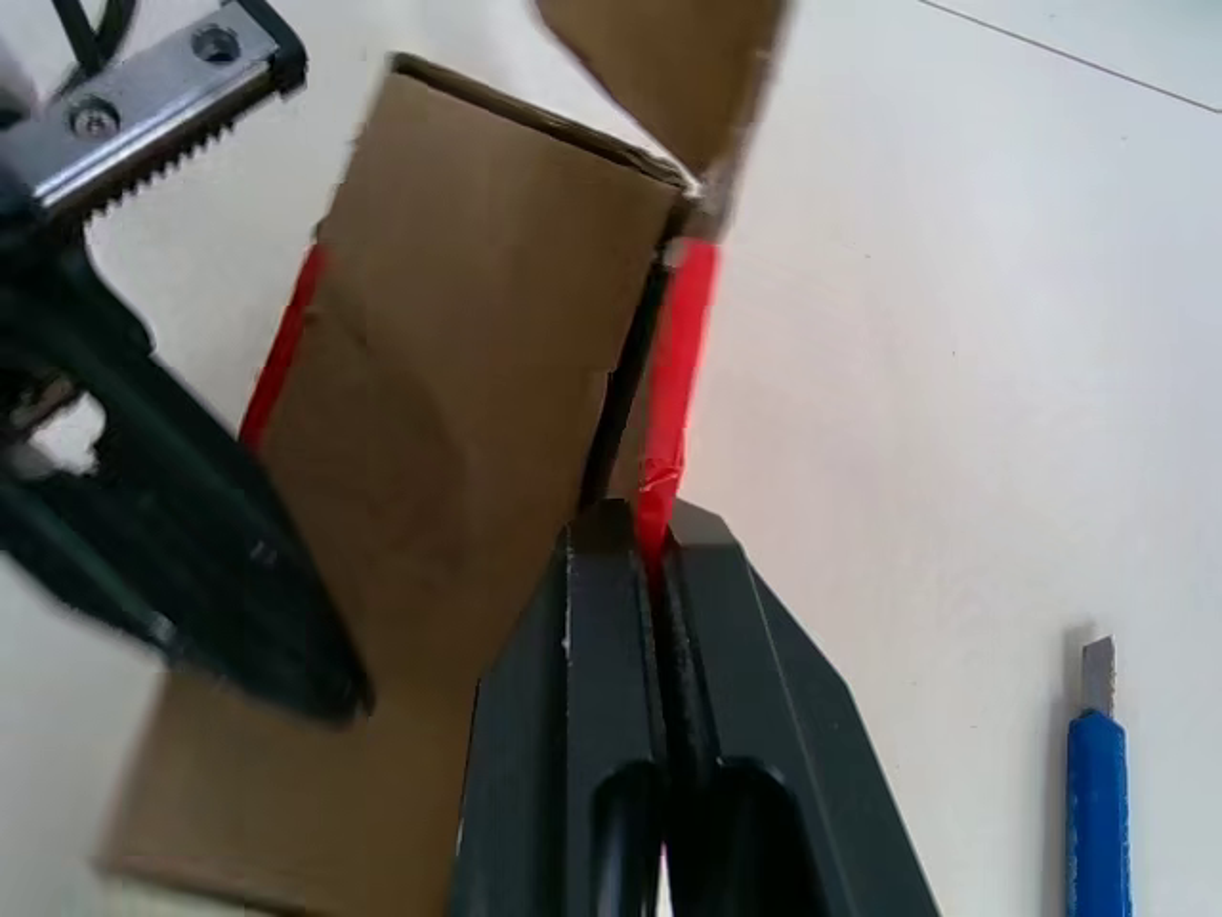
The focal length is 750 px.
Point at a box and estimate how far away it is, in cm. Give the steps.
Pixel: (443, 402)
Edges: (264, 374), (600, 488)
Apparent size = √((600 − 264)² + (488 − 374)²) = 355 px
Physical size ≈ 6.4 cm
Depth = focal length × physical size ÷ apparent size = 750 × 6.4 ÷ 355 = 13.5 cm
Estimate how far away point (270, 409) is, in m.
0.132
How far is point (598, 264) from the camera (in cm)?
13.8
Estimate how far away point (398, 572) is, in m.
0.124
